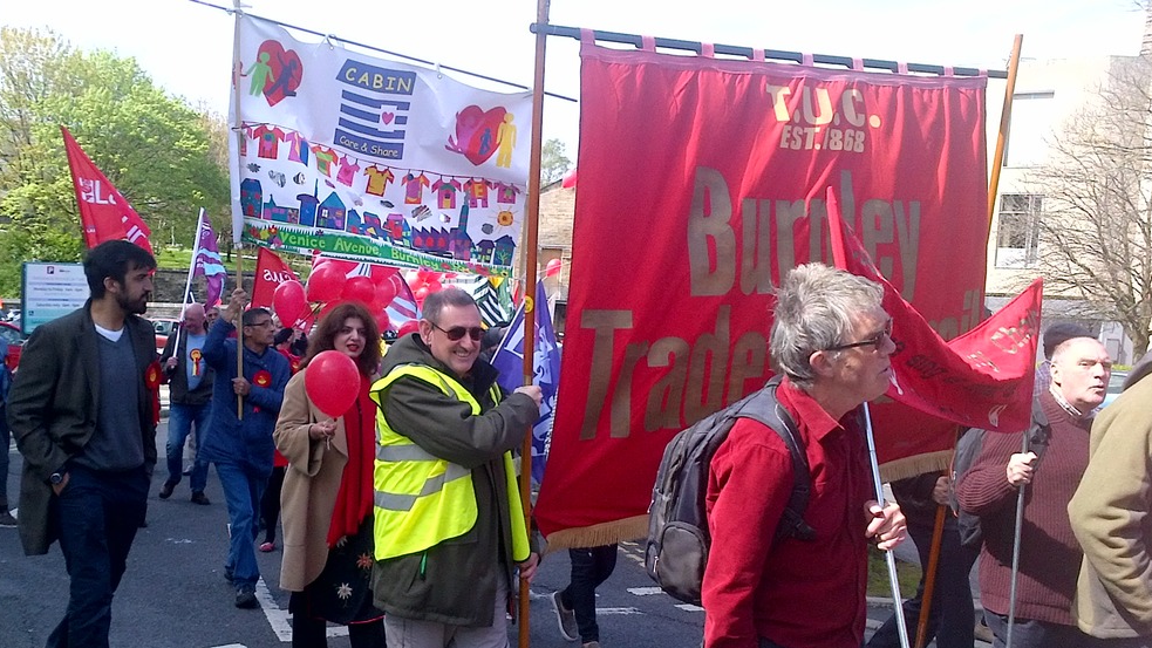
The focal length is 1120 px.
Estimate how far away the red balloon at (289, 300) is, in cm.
793.8
